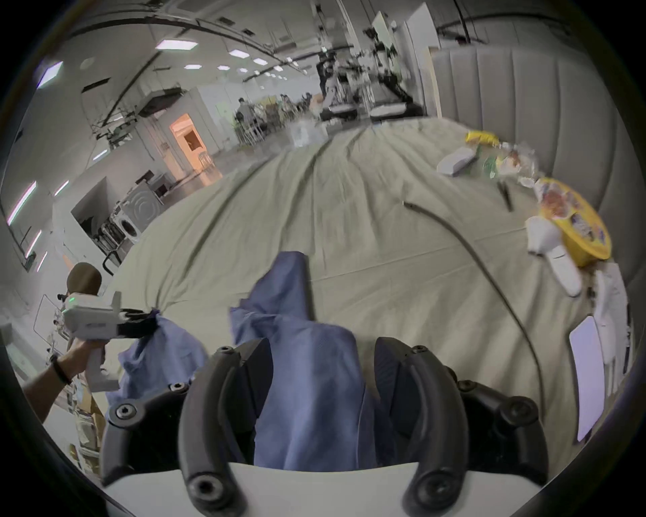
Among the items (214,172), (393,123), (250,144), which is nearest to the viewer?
(393,123)

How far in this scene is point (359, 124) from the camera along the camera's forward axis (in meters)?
2.72

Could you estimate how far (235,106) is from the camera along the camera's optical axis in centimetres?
484.1

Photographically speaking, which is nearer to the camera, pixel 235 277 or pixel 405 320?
pixel 405 320

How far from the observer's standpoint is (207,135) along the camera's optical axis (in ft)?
16.54

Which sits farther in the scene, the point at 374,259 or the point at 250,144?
the point at 250,144

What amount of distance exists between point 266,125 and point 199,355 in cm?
669.8

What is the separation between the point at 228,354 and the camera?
0.08 meters

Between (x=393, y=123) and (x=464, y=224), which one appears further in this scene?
(x=393, y=123)

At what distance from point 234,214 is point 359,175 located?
1.123 feet

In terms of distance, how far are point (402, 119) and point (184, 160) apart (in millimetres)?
7382

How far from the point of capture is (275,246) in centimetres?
33.0

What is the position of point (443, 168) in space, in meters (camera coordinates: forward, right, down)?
(0.331, 0.262, -0.197)

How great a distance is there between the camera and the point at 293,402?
14.9cm

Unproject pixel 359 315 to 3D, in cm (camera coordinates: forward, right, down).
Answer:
(20.5, 4.1, 6.4)

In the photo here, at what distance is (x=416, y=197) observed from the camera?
1.005 ft

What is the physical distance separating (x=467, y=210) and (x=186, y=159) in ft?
27.06

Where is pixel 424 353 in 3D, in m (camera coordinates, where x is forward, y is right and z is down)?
(0.075, 0.047, 0.045)

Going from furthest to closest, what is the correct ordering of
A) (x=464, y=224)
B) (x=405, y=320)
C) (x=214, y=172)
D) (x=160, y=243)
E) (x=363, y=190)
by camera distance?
1. (x=214, y=172)
2. (x=160, y=243)
3. (x=363, y=190)
4. (x=464, y=224)
5. (x=405, y=320)

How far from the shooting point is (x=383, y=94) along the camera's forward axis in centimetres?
341.1

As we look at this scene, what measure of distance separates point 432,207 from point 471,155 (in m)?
0.26

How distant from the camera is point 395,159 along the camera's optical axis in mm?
424

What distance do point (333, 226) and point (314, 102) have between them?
6.78 m
